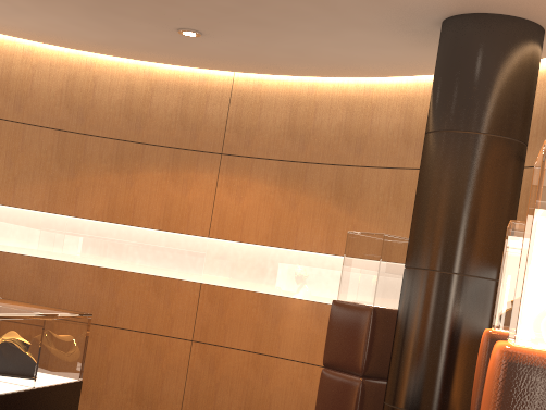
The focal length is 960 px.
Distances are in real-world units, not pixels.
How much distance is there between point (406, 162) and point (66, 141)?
3.01 meters

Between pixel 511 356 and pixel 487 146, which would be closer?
pixel 511 356

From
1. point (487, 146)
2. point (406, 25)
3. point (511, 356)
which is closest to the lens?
point (511, 356)

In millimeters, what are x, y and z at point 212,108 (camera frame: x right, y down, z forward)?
(-538, -855, 8582)

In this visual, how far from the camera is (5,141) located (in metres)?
8.39

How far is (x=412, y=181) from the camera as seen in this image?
25.0ft

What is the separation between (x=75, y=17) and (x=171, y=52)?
989 millimetres

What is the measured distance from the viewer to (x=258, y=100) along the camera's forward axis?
334 inches

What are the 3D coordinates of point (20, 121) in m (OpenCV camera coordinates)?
(-2.23, -0.74, 8.44)

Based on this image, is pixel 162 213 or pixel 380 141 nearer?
pixel 380 141

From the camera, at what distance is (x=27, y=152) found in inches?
333

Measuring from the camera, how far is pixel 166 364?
8410 millimetres

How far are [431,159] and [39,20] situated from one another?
3462 millimetres

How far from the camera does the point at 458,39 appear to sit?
5901mm

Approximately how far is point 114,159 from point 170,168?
0.51 m

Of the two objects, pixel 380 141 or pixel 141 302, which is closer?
pixel 380 141

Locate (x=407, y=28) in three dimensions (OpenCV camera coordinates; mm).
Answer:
(862, -1135, 6386)

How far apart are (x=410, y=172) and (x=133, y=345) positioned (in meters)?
2.87

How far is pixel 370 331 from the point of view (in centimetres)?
655

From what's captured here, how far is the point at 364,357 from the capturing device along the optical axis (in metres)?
6.54

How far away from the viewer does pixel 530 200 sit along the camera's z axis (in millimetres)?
2675

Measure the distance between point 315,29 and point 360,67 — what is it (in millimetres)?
1017

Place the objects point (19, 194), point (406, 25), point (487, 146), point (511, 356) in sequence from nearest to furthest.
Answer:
point (511, 356) < point (487, 146) < point (406, 25) < point (19, 194)
